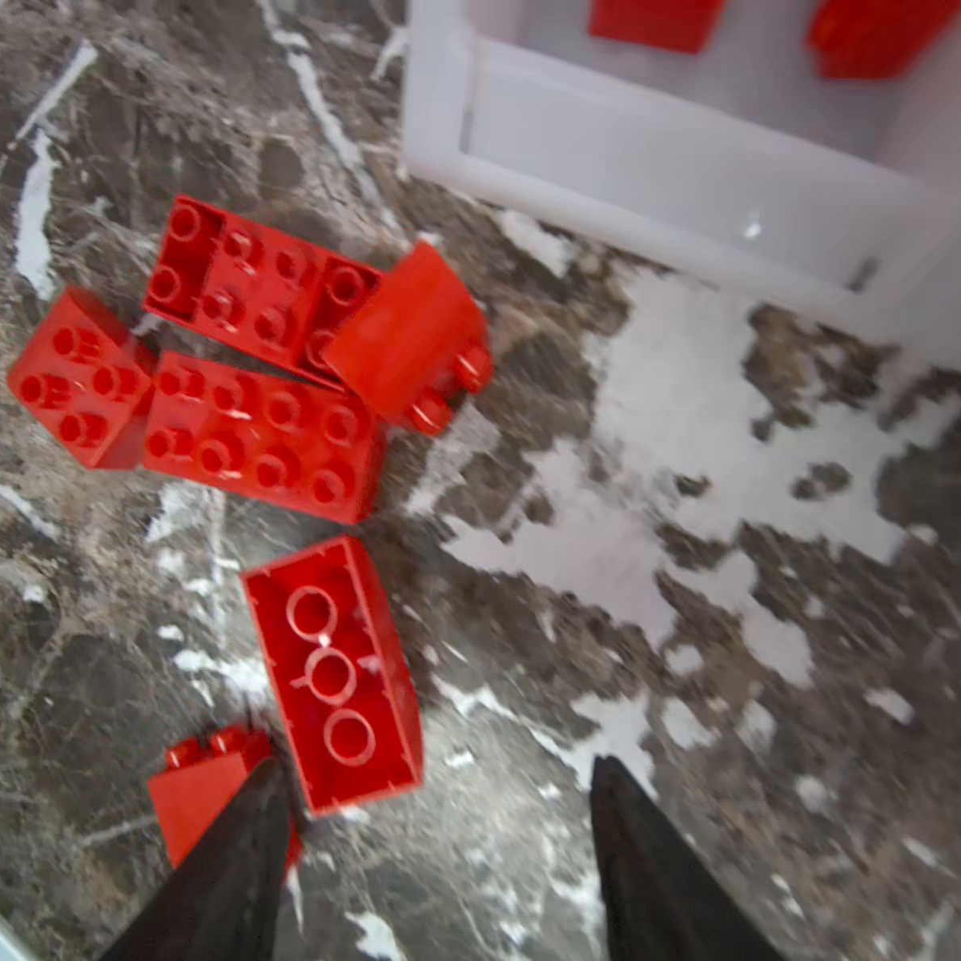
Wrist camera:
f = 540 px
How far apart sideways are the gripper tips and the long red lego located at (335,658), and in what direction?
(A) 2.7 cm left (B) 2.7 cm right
A
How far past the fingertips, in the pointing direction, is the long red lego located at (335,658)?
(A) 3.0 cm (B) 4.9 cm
B
